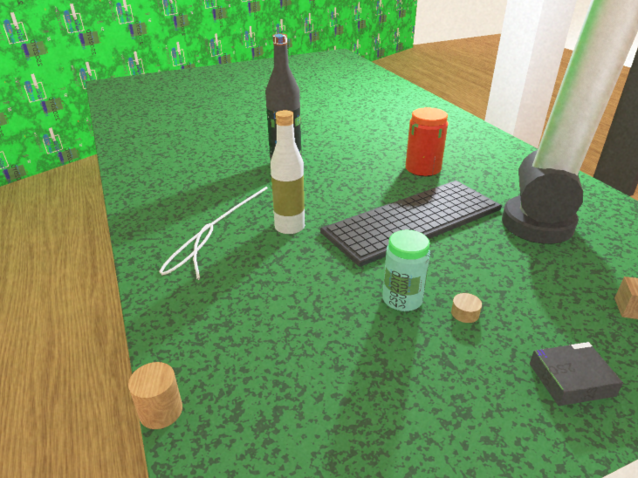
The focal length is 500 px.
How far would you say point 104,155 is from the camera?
4.167 feet

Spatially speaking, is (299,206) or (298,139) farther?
(298,139)

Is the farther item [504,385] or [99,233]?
[99,233]

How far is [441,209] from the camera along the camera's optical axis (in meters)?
1.010

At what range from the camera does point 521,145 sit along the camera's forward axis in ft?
4.266

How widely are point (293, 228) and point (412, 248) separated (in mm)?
302

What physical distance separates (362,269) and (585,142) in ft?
1.411

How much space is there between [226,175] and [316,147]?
0.260 m

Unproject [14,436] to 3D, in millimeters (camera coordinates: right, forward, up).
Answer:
(-1002, 1630, -650)

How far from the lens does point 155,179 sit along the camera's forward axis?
3.812 ft

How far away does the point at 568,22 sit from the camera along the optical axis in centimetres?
189.5

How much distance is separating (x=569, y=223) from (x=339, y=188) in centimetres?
46.6

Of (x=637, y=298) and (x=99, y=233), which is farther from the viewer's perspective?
(x=99, y=233)

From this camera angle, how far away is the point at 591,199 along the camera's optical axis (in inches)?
42.17

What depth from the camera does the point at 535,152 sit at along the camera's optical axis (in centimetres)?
95.8

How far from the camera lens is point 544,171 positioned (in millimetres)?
884

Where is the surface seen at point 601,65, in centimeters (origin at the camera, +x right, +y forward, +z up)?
(43.3, 77.3, 26.5)
